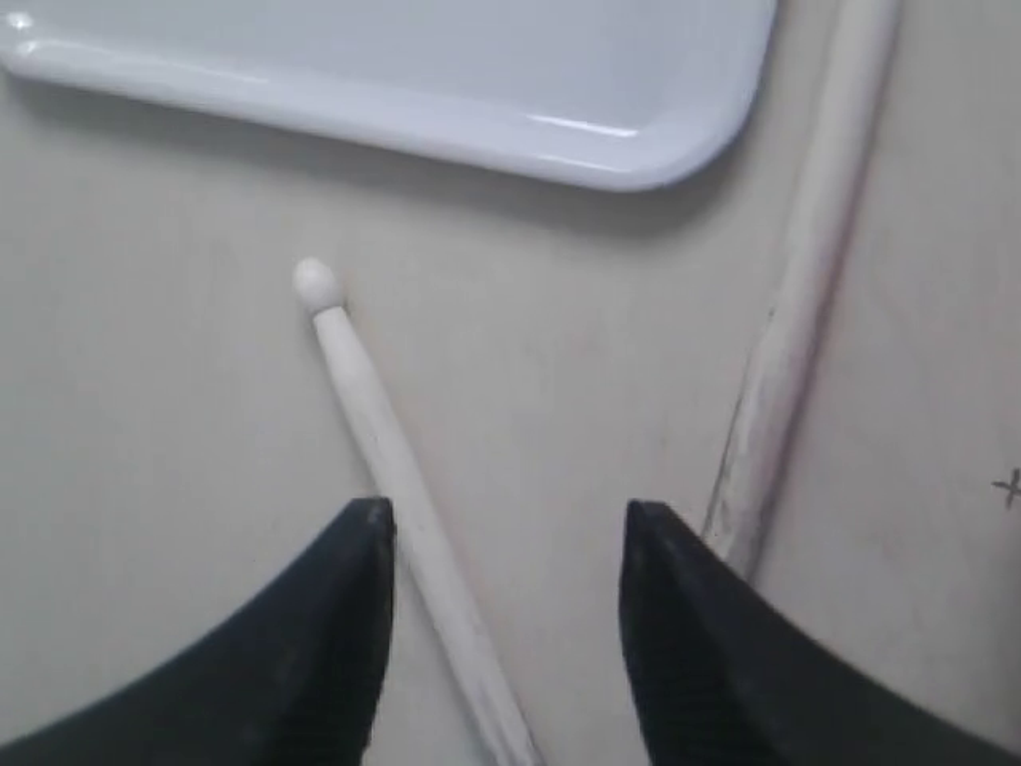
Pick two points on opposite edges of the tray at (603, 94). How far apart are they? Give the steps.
Physical size ≈ 19.4 cm
Opposite edges: (131, 95), (752, 95)
Size in pixels = 752 − 131 = 621 px
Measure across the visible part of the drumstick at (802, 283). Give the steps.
Physical size ≈ 1.3 cm
Opposite edges: (782, 278), (832, 291)
Size in pixels = √((832 − 782)² + (291 − 278)²) = 52 px
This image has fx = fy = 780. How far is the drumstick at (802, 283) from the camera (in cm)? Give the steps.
Distance = focal length × physical size / size in pixels = 780 × 1.3 / 52 = 19.5 cm
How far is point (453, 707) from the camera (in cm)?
24.4
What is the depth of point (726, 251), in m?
0.213
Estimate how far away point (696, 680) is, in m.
0.082
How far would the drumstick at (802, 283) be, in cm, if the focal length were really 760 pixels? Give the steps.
Distance = focal length × physical size / size in pixels = 760 × 1.3 / 52 = 19.0 cm
